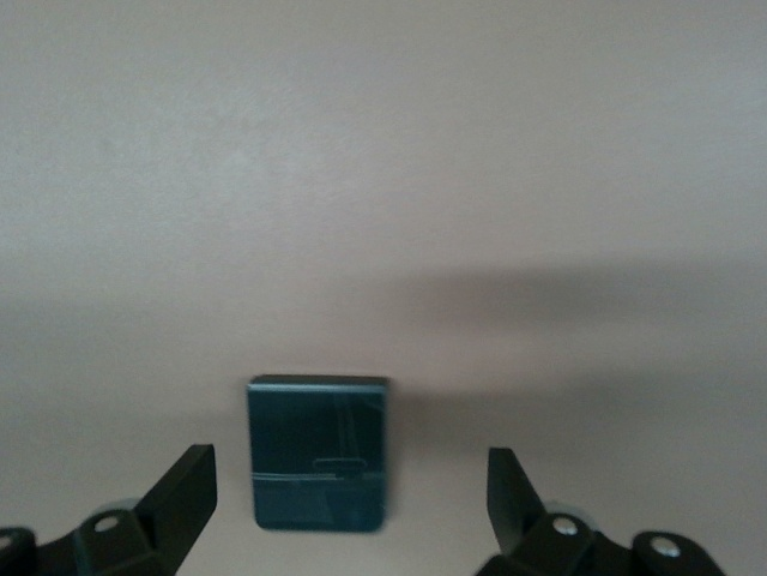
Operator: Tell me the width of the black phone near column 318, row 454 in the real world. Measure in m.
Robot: That'd be about 0.070 m.
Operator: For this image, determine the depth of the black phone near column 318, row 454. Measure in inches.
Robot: The black phone near column 318, row 454 sits about 9.5 in away.
